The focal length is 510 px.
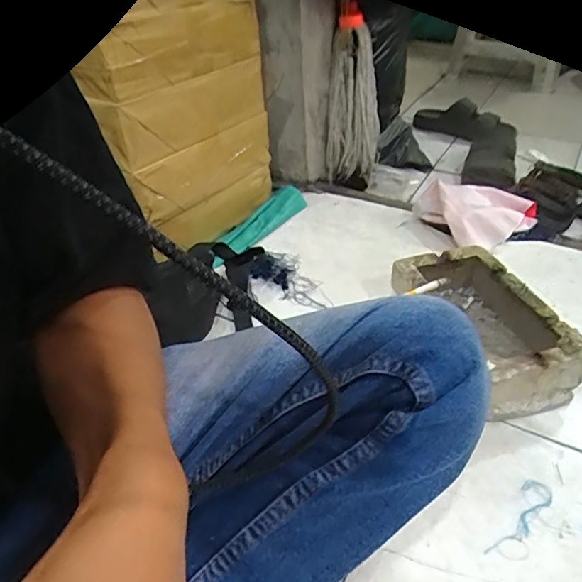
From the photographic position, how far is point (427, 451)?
1.001 ft

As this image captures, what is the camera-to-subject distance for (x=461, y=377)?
0.30m

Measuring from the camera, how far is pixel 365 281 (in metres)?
0.73

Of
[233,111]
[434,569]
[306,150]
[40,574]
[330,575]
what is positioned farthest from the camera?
[306,150]

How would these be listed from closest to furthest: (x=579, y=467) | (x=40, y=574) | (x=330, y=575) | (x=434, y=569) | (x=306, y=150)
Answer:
(x=40, y=574), (x=330, y=575), (x=434, y=569), (x=579, y=467), (x=306, y=150)

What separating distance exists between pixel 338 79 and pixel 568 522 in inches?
30.02

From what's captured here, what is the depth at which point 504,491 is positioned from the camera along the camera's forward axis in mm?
483

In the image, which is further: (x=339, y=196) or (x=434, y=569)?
(x=339, y=196)

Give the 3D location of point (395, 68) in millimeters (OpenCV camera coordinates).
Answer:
(227, -483, 1099)

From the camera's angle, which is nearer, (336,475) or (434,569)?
(336,475)

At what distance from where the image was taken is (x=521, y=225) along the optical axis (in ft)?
2.75

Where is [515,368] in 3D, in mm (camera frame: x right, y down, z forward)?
(219, 76, 493)

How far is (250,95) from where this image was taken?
793 mm

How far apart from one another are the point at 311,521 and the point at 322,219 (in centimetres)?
64.1

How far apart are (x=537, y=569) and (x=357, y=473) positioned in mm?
250

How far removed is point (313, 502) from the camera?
29.3 cm

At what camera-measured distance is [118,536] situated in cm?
16.8

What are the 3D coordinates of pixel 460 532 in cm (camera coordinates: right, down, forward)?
(15.3, 21.7, 45.4)

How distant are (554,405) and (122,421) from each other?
0.50m

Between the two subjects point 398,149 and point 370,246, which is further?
point 398,149

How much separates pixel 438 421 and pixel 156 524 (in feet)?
0.60

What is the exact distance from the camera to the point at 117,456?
0.645ft

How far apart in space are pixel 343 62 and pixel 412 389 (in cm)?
75.1
